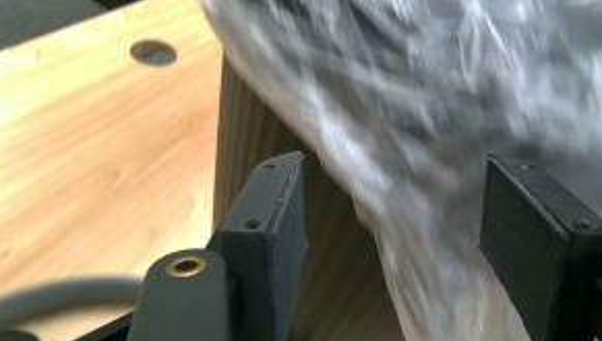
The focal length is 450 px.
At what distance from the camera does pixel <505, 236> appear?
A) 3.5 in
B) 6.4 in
A
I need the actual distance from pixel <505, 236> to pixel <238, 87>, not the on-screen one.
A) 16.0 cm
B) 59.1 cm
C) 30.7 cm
A
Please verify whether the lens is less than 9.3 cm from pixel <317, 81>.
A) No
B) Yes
A
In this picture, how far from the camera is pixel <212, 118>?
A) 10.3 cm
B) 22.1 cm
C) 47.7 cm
C
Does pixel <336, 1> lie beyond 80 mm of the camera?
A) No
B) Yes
B
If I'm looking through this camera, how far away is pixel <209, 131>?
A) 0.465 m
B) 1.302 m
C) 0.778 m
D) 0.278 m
A
